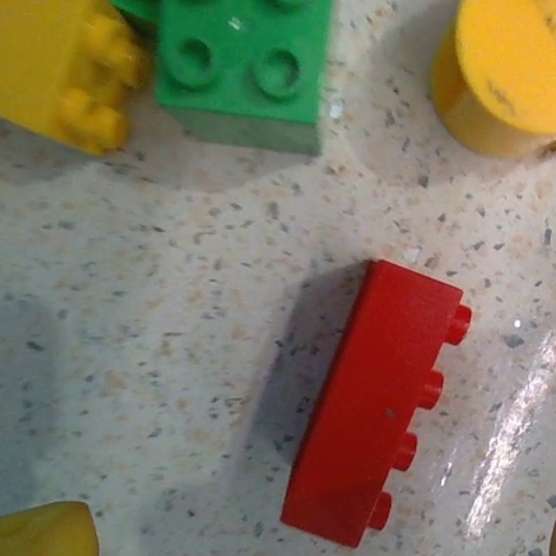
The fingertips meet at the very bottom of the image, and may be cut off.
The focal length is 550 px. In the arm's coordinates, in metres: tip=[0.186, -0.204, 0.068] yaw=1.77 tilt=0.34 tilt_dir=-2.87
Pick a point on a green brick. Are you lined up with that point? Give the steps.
Green brick: pixel (239, 76)
Going straight down, the gripper lands at: (324, 472)
Offset right in the picture ≈ -0.015 m
Offset up in the picture ≈ 0.082 m
Picture right, in the arm's axes = (cos(yaw), sin(yaw)) = (cos(1.77), sin(1.77)) = (-0.198, 0.980)
Picture up, in the arm's axes = (-sin(yaw), cos(yaw)) = (-0.980, -0.198)
Move = offset right * picture right + offset up * picture up = -0.015 * (-0.198, 0.980) + 0.082 * (-0.980, -0.198) = (-0.077, -0.031) m
New position = tip + move = (0.186, -0.204) + (-0.077, -0.031) = (0.109, -0.235) m
Distance to move = sqrt((-0.077)^2 + (-0.031)^2) = 0.083 m
Lined up (within 0.02 m)? 0.083 >= 0.02, so no
